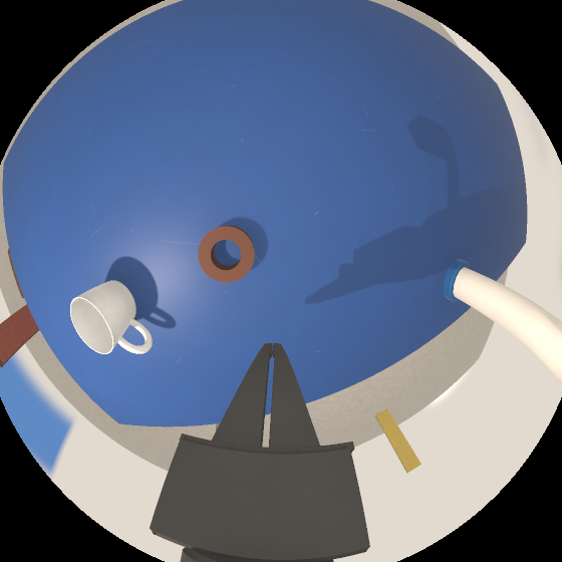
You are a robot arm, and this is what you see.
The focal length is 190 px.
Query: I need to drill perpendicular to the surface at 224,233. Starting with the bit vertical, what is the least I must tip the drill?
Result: 0 degrees
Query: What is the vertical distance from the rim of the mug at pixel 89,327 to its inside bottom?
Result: 6.5 cm
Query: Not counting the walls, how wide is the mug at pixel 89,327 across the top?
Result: 7.6 cm
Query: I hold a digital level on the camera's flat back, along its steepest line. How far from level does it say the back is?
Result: 22 degrees
